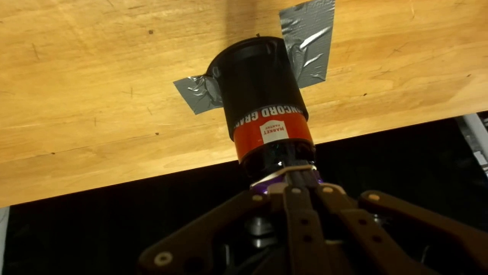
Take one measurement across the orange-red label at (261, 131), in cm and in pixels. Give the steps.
Actual span ≈ 6.7 cm
Opposite edges: (233, 140), (305, 119)
Span in the image = √((305 − 233)² + (140 − 119)²) = 75 px
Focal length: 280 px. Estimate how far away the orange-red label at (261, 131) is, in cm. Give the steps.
Distance = focal length × actual span ÷ span in the image = 280 × 6.7 ÷ 75 = 25.0 cm
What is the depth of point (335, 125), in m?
0.48
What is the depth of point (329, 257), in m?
0.08
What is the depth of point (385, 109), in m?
0.46
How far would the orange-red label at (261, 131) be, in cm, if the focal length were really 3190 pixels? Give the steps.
Distance = focal length × actual span ÷ span in the image = 3190 × 6.7 ÷ 75 = 285.0 cm
